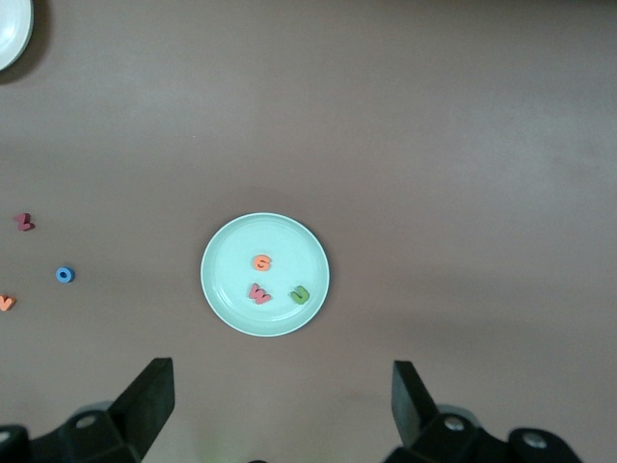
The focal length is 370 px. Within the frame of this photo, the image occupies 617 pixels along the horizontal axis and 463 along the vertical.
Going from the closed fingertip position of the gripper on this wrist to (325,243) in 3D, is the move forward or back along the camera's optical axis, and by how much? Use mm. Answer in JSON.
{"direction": "forward", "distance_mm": 427}

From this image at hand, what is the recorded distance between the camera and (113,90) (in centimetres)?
55.6

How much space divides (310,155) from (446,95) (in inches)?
8.65

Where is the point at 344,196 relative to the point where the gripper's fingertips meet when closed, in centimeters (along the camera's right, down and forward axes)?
(6.3, -11.6, 41.4)

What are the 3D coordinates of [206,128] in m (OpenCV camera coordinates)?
(-0.158, -0.158, 0.564)

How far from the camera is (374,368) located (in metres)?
0.625

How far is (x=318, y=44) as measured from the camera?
1.775 feet

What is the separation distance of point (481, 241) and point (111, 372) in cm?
65.5

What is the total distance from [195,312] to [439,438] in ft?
1.863

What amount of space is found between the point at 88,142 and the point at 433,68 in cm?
53.3

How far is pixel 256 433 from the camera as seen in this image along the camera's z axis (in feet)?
2.134

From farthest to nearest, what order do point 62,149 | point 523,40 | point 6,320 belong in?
point 6,320
point 62,149
point 523,40

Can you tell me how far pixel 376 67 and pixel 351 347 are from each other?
441 mm

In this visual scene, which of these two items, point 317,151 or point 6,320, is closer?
point 317,151

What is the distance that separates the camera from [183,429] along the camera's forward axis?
65.2 centimetres

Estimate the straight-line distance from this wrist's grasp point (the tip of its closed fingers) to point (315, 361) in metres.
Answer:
0.487

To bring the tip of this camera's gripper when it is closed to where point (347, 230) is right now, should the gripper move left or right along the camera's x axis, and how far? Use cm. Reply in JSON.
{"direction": "right", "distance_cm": 6.8}

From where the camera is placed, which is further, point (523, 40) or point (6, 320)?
point (6, 320)

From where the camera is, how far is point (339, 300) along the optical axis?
60.6cm

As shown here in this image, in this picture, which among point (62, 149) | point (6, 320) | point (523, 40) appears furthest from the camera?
point (6, 320)

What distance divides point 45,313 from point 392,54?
2.278 feet

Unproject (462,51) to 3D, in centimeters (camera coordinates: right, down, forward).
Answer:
(22.1, -26.4, 53.9)

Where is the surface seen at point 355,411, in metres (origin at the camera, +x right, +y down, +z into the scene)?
(0.076, 0.307, 0.639)

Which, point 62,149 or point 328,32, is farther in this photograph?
point 62,149

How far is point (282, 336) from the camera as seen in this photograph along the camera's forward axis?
0.619 meters

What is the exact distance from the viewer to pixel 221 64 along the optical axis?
21.55 inches

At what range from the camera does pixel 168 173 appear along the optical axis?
576 mm
